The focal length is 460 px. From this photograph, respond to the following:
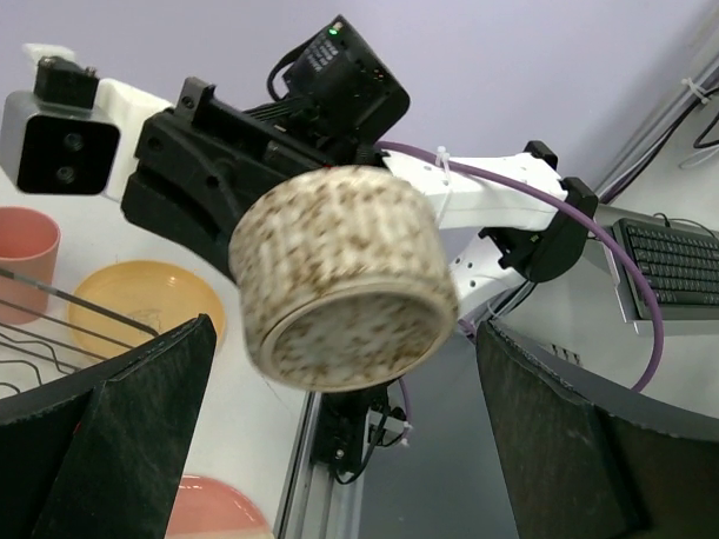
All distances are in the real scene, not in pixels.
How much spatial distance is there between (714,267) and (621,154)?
226 millimetres

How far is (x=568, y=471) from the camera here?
8.3 cm

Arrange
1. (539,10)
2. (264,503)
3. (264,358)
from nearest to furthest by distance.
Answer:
(264,358) → (264,503) → (539,10)

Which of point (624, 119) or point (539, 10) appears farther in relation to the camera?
point (624, 119)

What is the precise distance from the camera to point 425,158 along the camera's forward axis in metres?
0.392

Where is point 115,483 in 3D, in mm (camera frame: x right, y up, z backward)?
(-49, -43, -92)

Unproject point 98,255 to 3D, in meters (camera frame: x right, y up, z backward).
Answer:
(-0.394, 0.020, -0.692)

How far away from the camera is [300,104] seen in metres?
0.279

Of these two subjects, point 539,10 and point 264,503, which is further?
point 539,10

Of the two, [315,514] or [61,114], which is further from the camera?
[315,514]

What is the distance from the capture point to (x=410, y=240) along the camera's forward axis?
127 millimetres

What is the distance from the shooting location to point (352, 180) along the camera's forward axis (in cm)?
13.3

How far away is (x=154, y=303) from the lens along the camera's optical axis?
0.667 m

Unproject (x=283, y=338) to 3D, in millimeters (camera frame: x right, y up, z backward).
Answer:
(-22, -20, -131)

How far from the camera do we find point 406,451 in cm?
66.9

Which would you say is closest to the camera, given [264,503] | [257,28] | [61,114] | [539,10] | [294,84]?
[61,114]

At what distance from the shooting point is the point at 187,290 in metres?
0.704

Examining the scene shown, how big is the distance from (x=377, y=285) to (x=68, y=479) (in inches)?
2.94

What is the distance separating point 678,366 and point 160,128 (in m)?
0.996

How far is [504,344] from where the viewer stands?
4.78 inches

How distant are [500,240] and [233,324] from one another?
1.376ft

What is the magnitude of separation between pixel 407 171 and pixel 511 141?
409 millimetres

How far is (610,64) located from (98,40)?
0.732m
